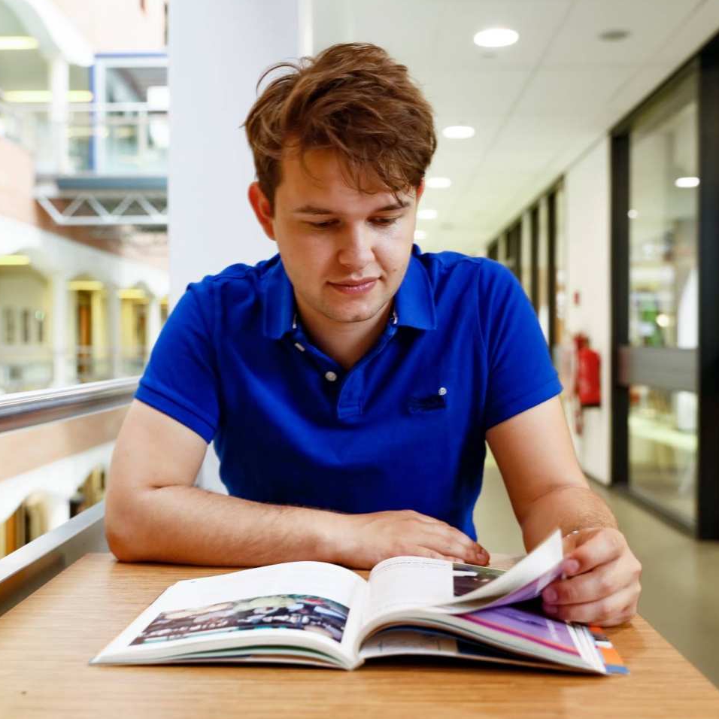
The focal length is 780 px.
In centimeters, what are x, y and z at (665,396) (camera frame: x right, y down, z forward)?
(196, 24, 497)

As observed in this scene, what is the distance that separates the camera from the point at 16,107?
64.6 inches

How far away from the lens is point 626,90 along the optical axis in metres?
4.76

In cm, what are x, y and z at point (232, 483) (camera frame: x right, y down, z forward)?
(-22, 22, 138)

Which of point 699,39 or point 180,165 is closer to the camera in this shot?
point 180,165

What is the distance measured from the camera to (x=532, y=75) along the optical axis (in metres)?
4.42

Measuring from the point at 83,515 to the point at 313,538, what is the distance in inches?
22.2

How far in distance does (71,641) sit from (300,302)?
650 millimetres

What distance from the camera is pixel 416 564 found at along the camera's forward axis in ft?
2.98

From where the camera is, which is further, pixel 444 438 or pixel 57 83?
pixel 57 83

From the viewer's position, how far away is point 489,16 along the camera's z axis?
3.64m

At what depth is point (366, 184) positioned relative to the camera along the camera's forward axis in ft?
3.45

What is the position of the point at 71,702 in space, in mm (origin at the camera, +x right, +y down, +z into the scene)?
(-242, 287, 661)

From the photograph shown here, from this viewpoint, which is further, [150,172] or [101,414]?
[150,172]

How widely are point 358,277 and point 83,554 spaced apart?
0.65m

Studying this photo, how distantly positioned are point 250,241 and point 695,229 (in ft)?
10.5

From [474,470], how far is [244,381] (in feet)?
1.39

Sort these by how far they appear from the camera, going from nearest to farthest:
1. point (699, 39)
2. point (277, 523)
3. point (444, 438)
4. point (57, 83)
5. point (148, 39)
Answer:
point (277, 523), point (444, 438), point (57, 83), point (148, 39), point (699, 39)

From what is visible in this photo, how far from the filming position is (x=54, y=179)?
208 centimetres

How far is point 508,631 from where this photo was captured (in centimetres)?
70

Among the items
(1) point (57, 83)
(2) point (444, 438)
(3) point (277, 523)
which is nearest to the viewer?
(3) point (277, 523)

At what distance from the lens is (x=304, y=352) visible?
127cm

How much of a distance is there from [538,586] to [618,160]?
5.52m
